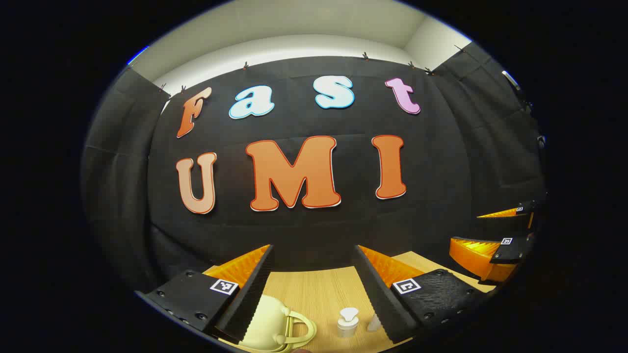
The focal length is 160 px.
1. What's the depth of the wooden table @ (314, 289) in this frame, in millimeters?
521 mm
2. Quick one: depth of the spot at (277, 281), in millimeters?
602 mm
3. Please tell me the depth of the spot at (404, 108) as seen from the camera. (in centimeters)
70.3 cm
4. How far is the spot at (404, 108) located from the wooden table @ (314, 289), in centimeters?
113.9 cm
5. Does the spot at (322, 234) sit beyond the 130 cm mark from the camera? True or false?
false
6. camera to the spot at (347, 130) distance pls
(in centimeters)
68.5 cm
